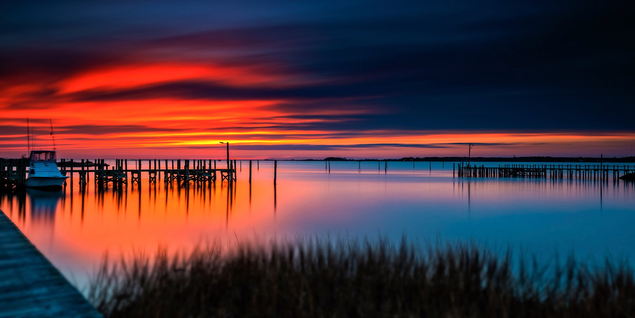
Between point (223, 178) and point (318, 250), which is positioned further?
point (223, 178)

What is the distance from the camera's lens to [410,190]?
42.4m

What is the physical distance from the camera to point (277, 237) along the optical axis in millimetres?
17219

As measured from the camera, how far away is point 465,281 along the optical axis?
24.5ft

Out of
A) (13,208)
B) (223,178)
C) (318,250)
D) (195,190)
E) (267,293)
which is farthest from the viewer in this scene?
(223,178)

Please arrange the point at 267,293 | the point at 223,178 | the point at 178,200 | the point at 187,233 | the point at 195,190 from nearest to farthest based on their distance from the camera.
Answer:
the point at 267,293, the point at 187,233, the point at 178,200, the point at 195,190, the point at 223,178

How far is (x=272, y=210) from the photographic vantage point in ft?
85.4

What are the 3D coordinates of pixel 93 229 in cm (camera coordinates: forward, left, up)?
(1823, 900, -284)

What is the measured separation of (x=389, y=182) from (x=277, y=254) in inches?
1760

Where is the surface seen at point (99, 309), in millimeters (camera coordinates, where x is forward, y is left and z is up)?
(6156, 2948, -2029)

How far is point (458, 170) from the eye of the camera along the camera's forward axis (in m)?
64.9

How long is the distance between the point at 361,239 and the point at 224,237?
521cm

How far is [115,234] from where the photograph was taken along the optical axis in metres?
17.4

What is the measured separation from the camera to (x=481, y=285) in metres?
7.70

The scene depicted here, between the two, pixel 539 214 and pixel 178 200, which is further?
pixel 178 200

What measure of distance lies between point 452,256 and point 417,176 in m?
65.4

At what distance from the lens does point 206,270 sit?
7703 mm

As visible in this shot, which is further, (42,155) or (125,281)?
(42,155)

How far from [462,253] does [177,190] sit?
31.2 m

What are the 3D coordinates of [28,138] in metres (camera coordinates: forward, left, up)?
(29.70, 18.89, 1.35)

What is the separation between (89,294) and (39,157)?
2838 centimetres

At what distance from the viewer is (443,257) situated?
9.77 metres

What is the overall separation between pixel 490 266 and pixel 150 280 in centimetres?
583
